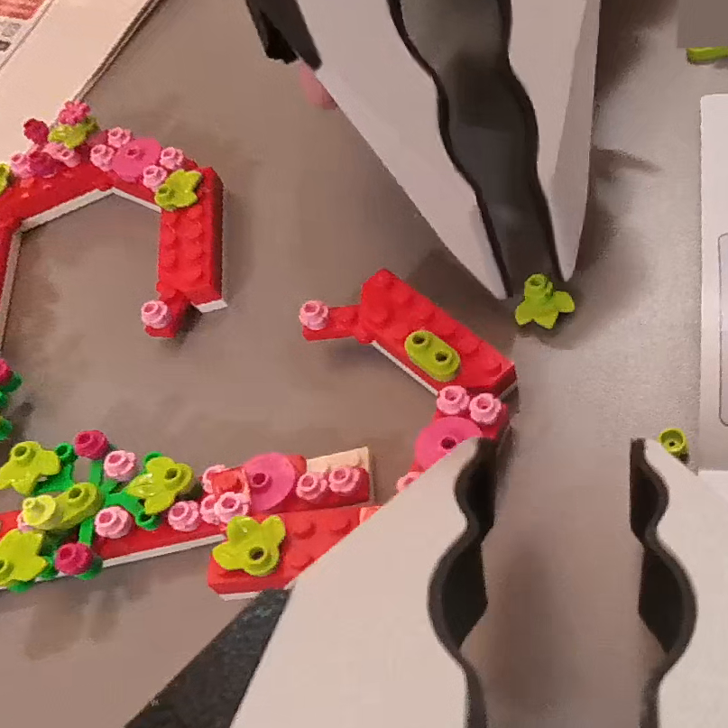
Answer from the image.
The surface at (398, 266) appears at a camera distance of twenty-two centimetres.
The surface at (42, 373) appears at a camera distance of twenty-five centimetres.
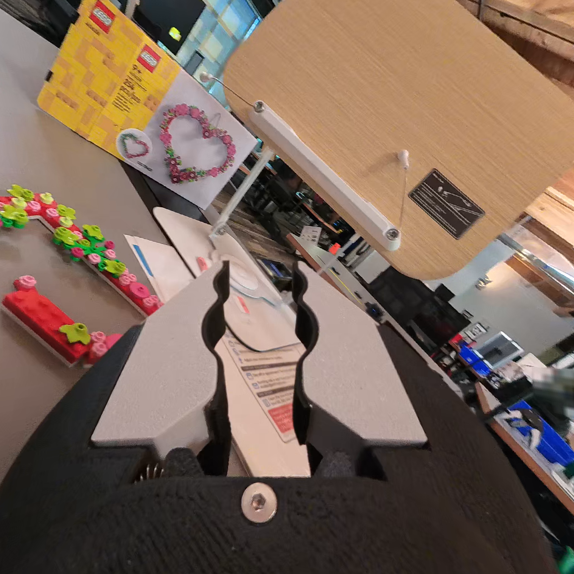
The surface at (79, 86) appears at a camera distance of thirty-four centimetres.
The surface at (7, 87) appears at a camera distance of thirty-two centimetres.
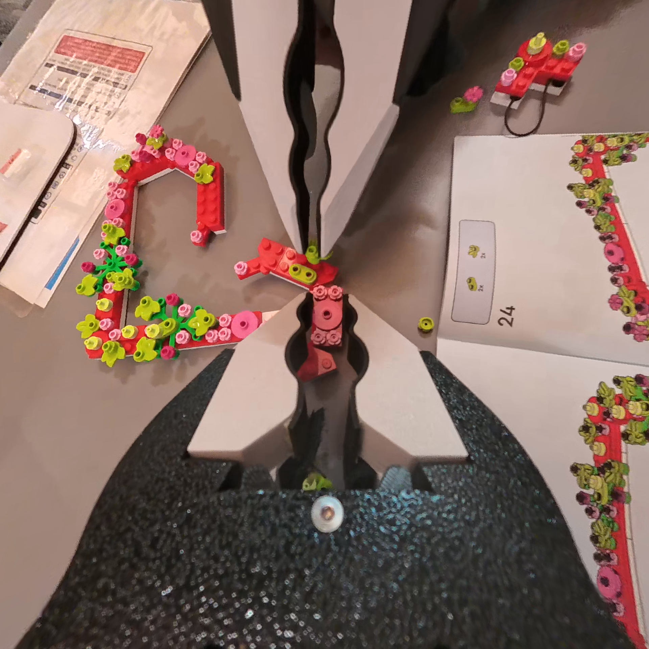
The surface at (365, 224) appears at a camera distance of sixteen centimetres.
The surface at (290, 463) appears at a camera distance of fourteen centimetres.
